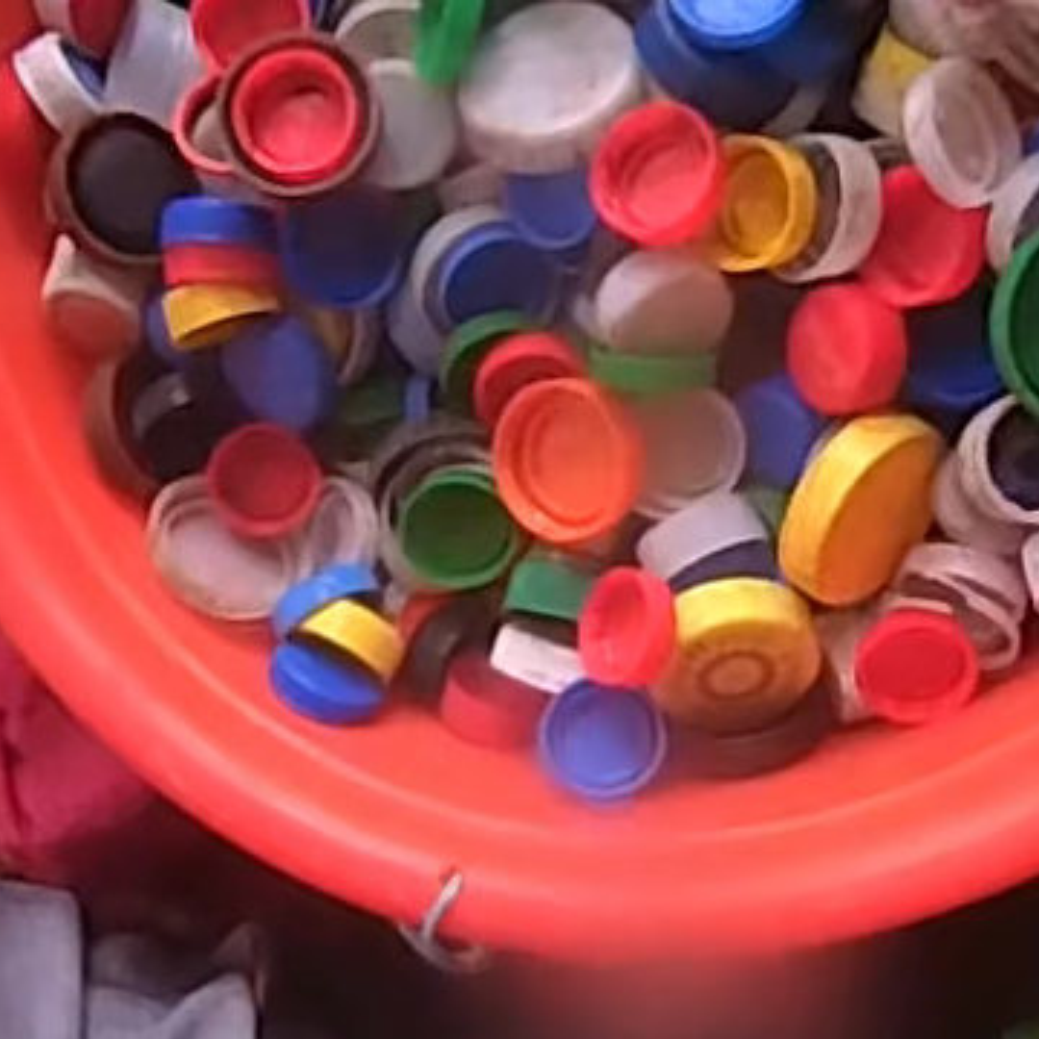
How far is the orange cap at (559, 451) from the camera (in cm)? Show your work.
Endpoints: (567, 376), (567, 548)
True span ≈ 4.2 cm
Apparent span = 548 - 376 = 172 px
Focal length ≈ 1690 px
Distance from the camera = focal length · true span / apparent span = 1690 · 4.2 / 172 = 41.3 cm
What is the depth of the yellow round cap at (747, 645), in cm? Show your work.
Endpoints: (660, 676), (820, 675)
True span ≈ 3.9 cm
Apparent span = √((820 - 660)² + (676 - 675)²) = 160 px
Distance from the camera = focal length · true span / apparent span = 1690 · 3.9 / 160 = 41.2 cm
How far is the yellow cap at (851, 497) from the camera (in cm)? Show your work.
Endpoints: (908, 414), (814, 602)
True span ≈ 5.0 cm
Apparent span = √((908 - 814)² + (602 - 414)²) = 210 px
Distance from the camera = focal length · true span / apparent span = 1690 · 5.0 / 210 = 40.2 cm
